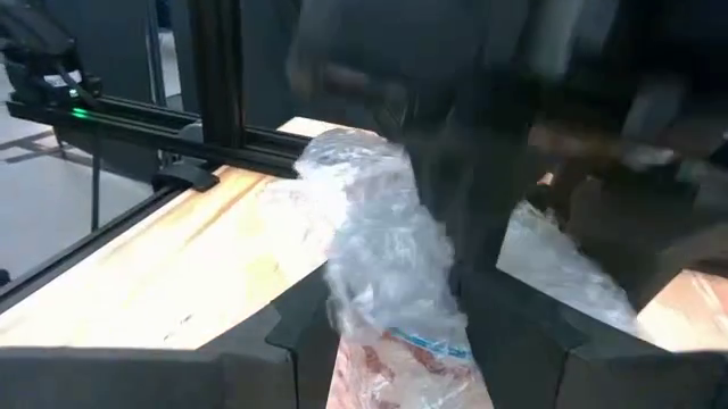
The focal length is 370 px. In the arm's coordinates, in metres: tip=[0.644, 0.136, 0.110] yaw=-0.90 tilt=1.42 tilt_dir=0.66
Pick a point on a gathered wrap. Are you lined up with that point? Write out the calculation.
Gathered wrap: at (393, 301)
Going straight down, the gripper lands at: (403, 271)
Error right in the image ≈ -0.003 m
Error up in the image ≈ -0.009 m
Image right, in the arm's axes = (cos(yaw), sin(yaw)) = (cos(-0.90), sin(-0.90)) = (0.622, -0.783)
Image up, in the arm's axes = (-sin(yaw), cos(yaw)) = (0.783, 0.622)
Move = error right * image right + error up * image up = -0.003 * (0.622, -0.783) + (-0.009) * (0.783, 0.622) = (-0.009, -0.003) m
Target = tip + move = (0.644, 0.136) + (-0.009, -0.003) = (0.635, 0.133) m
Distance to move = sqrt((-0.009)^2 + (-0.003)^2) = 0.009 m
Lined up (within 0.02 m)? 0.009 < 0.02, so yes
